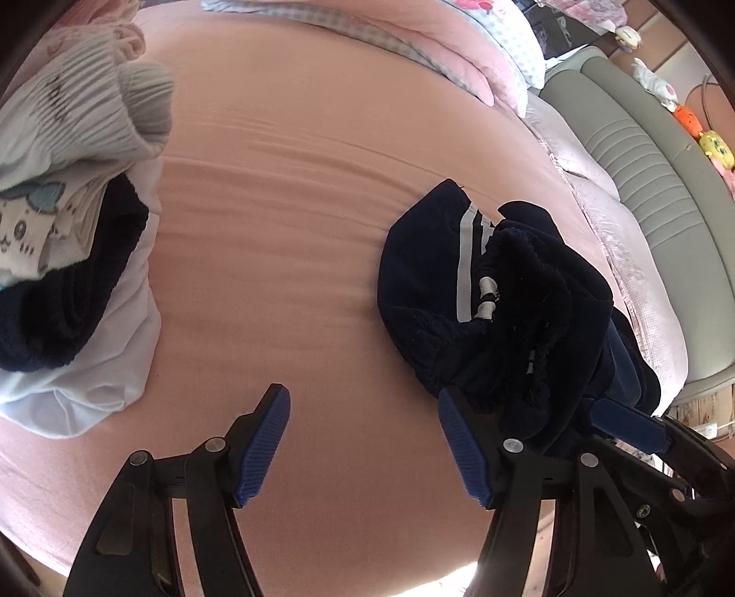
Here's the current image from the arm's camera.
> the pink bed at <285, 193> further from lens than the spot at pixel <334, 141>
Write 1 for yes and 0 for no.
0
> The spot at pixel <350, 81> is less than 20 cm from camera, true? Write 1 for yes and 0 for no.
0
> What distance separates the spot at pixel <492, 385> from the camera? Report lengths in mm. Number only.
165
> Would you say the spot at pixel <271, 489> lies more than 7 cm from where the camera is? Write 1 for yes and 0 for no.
1
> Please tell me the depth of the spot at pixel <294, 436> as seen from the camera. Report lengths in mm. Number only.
138
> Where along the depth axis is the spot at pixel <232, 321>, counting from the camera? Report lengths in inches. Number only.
5.8
